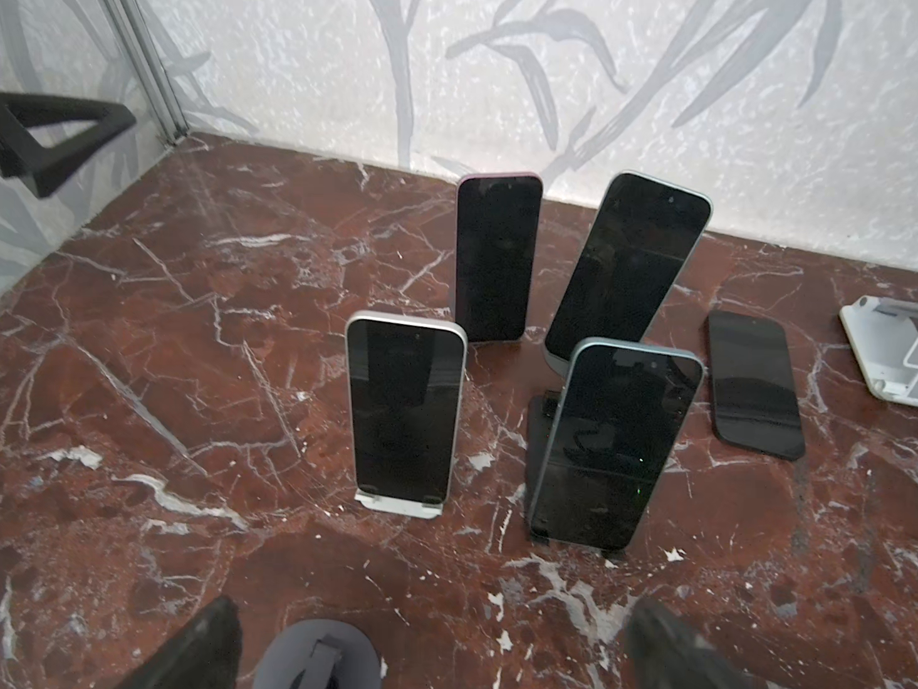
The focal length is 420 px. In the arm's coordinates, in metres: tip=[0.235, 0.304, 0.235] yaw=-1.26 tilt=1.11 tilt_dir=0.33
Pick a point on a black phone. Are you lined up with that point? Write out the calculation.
Black phone: pixel (500, 201)
Going straight down, the gripper lands at: (443, 679)
Error right in the picture ~ 0.060 m
Error up in the picture ~ 0.298 m
Picture right, in the arm's axes = (cos(yaw), sin(yaw)) = (cos(-1.26), sin(-1.26)) = (0.306, -0.952)
Picture up, in the arm's axes = (-sin(yaw), cos(yaw)) = (0.952, 0.306)
Move = error right * picture right + error up * picture up = 0.060 * (0.306, -0.952) + 0.298 * (0.952, 0.306) = (0.302, 0.034) m
Target = tip + move = (0.235, 0.304) + (0.302, 0.034) = (0.537, 0.338) m
Length of the move = sqrt(0.302**2 + 0.034**2) = 0.304 m
Lined up (within 0.02 m)? 0.304 >= 0.02, so no
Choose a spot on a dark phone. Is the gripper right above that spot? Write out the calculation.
Dark phone: pixel (403, 360)
Going straight down, the gripper lands at: (443, 679)
Error right in the picture ~ -0.015 m
Error up in the picture ~ 0.142 m
Picture right, in the arm's axes = (cos(yaw), sin(yaw)) = (cos(-1.26), sin(-1.26)) = (0.306, -0.952)
Picture up, in the arm's axes = (-sin(yaw), cos(yaw)) = (0.952, 0.306)
Move = error right * picture right + error up * picture up = -0.015 * (0.306, -0.952) + 0.142 * (0.952, 0.306) = (0.131, 0.058) m
Target = tip + move = (0.235, 0.304) + (0.131, 0.058) = (0.366, 0.362) m
Length of the move = sqrt(0.131**2 + 0.058**2) = 0.143 m
Lined up (within 0.02 m)? 0.143 >= 0.02, so no
